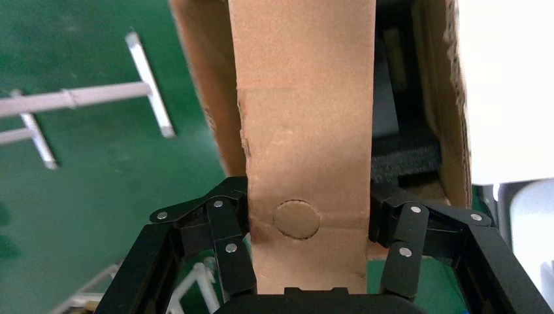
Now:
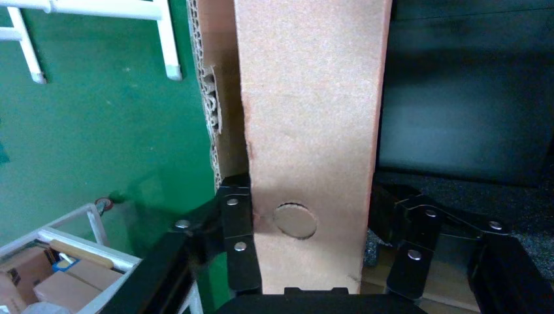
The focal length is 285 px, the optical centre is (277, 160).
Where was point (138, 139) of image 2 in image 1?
[146, 197]
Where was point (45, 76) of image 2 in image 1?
[57, 162]
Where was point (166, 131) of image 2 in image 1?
[170, 183]
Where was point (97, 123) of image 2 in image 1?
[108, 192]
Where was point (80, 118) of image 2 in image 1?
[91, 191]
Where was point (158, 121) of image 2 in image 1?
[161, 177]
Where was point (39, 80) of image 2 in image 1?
[52, 166]
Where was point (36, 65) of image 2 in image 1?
[49, 154]
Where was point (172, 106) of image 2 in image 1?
[171, 161]
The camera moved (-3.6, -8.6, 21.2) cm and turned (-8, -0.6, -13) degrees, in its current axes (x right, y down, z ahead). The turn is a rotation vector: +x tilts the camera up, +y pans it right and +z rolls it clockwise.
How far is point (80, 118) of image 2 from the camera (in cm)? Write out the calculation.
Same point in image 1: (91, 191)
Lens distortion: small
Corrected for the turn = (91, 191) rotated by (8, 0.6, 13) degrees = (97, 109)
Shift in x = 97 − 80 = 17 px
Pixels from centre = 97 − 277 = -180 px
Depth = (focal length × move right − pixels from centre × move ahead) / shift = (285 × (-3.6) − (-180) × 21.2) / 17 = (-1026 − (-3816)) / 17 = 2790 / 17 = 164.1 cm
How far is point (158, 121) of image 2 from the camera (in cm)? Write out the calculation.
Same point in image 1: (161, 177)
Lens distortion: small
Corrected for the turn = (161, 177) rotated by (8, 0.6, 13) degrees = (167, 111)
Shift in y = 111 − 121 = -10 px
Pixels from centre = 111 − 160 = -49 px
Depth = (focal length × move down − pixels from centre × move ahead) / shift = (285 × (-8.6) − (-49) × 21.2) / (-10) = (-2451 − (-1038.8)) / (-10) = -1412.2 / (-10) = 141.2 cm
